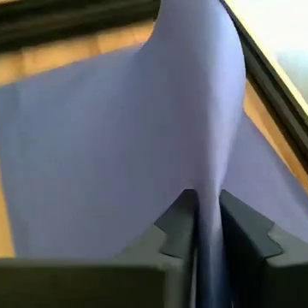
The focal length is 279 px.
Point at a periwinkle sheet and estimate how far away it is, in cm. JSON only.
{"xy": [121, 146], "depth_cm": 24.9}
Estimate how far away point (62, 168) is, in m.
0.243
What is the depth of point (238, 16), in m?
0.340
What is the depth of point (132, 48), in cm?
31.9
